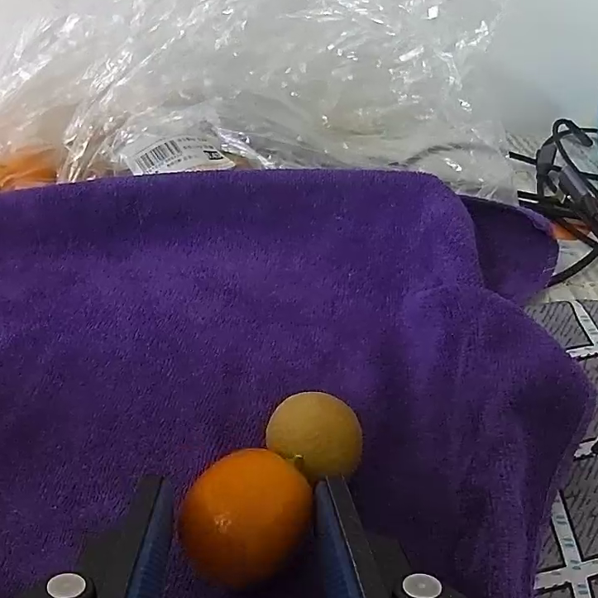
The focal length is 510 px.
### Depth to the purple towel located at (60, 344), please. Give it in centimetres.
19.9 cm.

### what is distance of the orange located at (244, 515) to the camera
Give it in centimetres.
11.1 cm.

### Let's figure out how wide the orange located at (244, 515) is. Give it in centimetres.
2.9 cm.

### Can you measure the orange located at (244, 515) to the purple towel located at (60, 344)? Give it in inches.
4.8 in.

